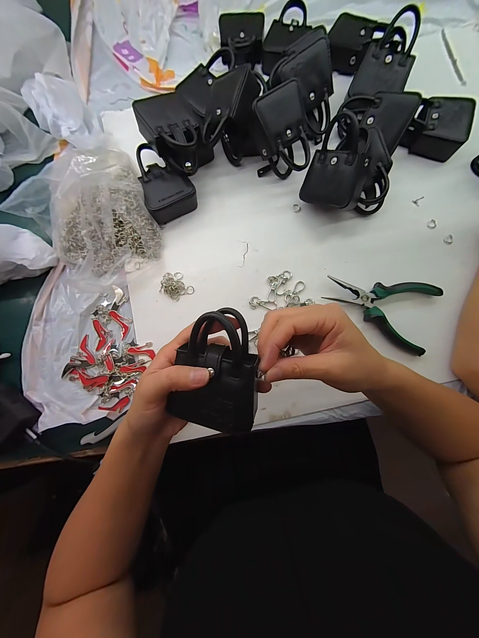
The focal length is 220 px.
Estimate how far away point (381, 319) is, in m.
0.296
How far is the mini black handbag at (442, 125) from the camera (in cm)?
33.1
